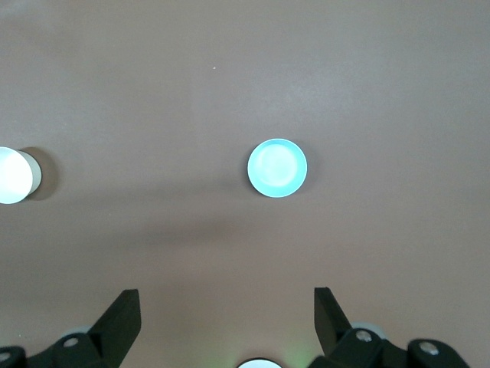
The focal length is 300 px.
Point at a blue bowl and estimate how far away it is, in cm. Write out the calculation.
Position in the image: (276, 169)
Edge pixels: (246, 168), (307, 168)
Span in the image = 307 − 246 = 61 px
Real span ≈ 12.5 cm
Depth = focal length × real span ÷ span in the image = 300 × 12.5 ÷ 61 = 61.5 cm
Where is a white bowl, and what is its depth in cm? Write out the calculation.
Position in the image: (11, 175)
Edge pixels: (21, 151), (21, 201)
Span in the image = 201 − 151 = 50 px
Real span ≈ 10.3 cm
Depth = focal length × real span ÷ span in the image = 300 × 10.3 ÷ 50 = 61.8 cm
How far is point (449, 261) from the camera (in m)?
0.664
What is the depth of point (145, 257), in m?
0.686
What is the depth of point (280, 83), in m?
0.608
